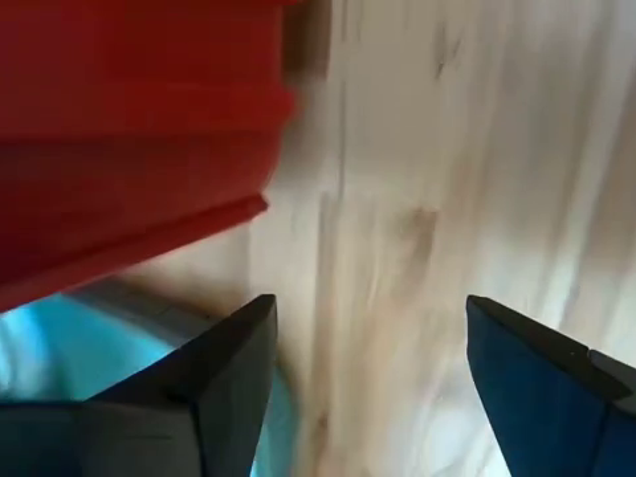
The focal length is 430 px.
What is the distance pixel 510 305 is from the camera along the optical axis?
0.140 metres

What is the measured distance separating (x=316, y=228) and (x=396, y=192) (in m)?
0.037

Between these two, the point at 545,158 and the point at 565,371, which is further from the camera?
the point at 545,158

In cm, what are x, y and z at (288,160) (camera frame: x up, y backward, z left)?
(3.1, -17.0, 1.1)

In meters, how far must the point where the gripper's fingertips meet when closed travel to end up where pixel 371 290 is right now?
0.058

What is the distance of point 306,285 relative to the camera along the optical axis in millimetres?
181

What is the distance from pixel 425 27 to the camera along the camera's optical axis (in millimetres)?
133

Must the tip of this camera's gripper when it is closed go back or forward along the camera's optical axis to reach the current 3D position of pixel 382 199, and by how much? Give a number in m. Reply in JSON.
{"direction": "forward", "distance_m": 0.045}

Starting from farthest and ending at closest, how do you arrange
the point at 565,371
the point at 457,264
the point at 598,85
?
the point at 457,264 → the point at 598,85 → the point at 565,371

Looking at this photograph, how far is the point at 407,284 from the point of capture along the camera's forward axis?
0.517 ft

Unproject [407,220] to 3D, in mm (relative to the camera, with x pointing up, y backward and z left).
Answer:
(6, -151, -32)

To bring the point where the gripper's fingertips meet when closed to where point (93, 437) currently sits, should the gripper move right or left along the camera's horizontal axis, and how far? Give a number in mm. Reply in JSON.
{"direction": "left", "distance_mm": 35}

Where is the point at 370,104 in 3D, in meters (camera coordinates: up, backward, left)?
(0.047, -0.148, -0.018)

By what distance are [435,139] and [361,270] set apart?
0.186 ft

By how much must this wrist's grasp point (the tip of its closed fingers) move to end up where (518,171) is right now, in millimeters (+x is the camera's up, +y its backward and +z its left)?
(41, -19, -46)

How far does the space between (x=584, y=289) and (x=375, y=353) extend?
8.1 centimetres

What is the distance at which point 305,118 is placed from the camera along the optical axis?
0.531 ft

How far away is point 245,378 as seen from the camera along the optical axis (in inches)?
3.04

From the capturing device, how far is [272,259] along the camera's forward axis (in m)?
0.186

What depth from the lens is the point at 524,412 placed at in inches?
3.02

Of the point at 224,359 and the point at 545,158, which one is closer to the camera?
the point at 224,359

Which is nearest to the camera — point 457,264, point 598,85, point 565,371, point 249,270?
point 565,371

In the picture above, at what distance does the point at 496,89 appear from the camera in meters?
0.125

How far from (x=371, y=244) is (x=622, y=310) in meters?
0.083

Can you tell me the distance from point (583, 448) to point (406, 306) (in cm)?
9.9

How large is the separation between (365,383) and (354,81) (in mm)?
120

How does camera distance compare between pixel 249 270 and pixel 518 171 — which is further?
pixel 249 270
